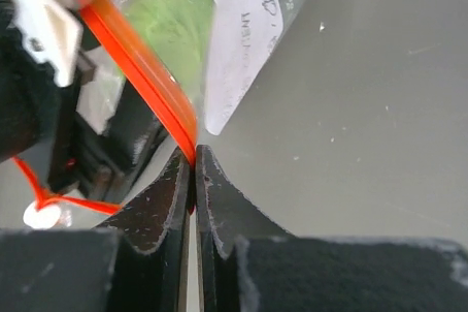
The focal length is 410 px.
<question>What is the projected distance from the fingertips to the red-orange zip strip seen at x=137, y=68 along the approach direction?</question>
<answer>About 10 mm.</answer>
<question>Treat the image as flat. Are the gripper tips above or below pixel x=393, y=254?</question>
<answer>Above.</answer>
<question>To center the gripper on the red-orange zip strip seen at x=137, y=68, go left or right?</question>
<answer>Left.</answer>
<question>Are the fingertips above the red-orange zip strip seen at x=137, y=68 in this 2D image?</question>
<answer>No.</answer>
